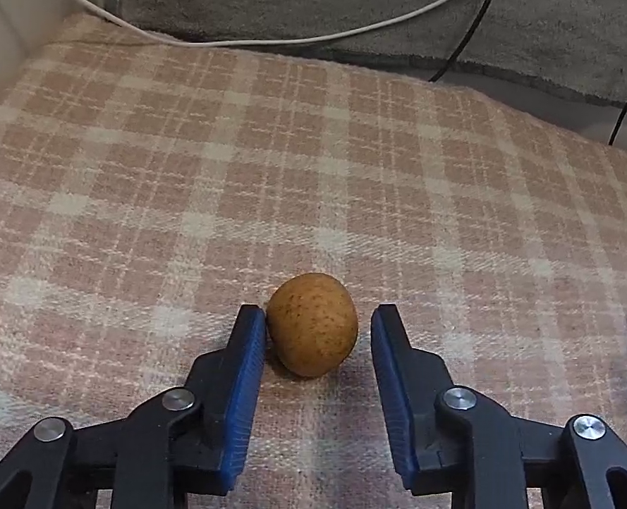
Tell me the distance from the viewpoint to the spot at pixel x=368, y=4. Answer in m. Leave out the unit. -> 0.222
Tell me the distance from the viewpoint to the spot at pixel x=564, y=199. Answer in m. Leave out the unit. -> 0.211
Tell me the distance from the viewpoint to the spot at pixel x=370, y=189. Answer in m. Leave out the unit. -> 0.179
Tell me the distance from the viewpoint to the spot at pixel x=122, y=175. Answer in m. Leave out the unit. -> 0.154
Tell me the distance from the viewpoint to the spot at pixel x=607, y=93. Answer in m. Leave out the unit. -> 0.254
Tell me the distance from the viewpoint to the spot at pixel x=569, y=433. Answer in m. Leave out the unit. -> 0.066
